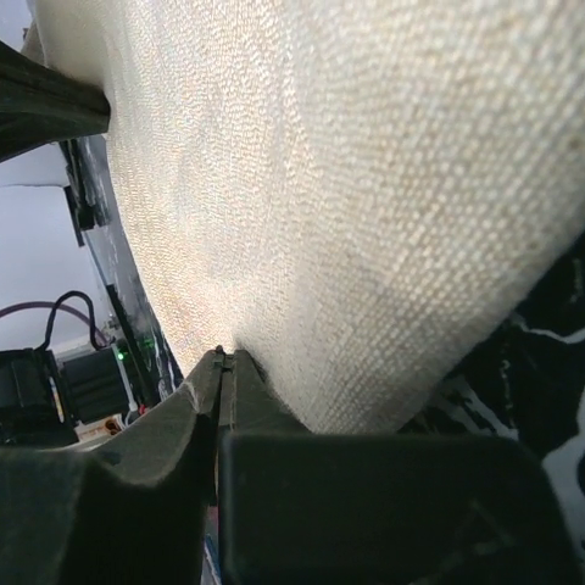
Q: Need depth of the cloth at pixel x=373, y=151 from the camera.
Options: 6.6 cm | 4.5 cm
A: 6.6 cm
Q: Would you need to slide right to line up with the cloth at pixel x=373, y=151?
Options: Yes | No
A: Yes
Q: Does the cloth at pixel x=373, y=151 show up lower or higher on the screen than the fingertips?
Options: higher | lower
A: higher
